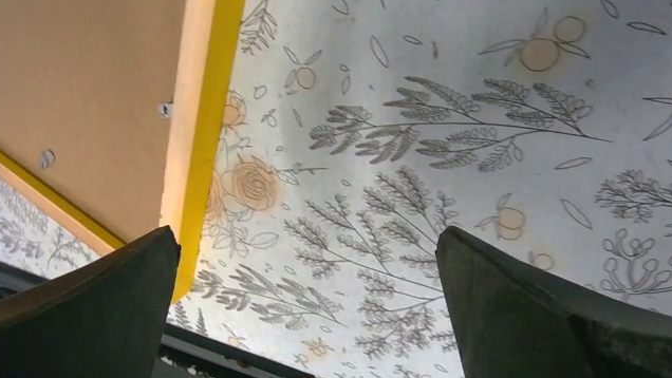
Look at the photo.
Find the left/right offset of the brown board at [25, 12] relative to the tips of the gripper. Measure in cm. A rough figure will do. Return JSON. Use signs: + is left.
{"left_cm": 16}
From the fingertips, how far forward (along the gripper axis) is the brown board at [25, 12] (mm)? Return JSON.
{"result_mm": 162}
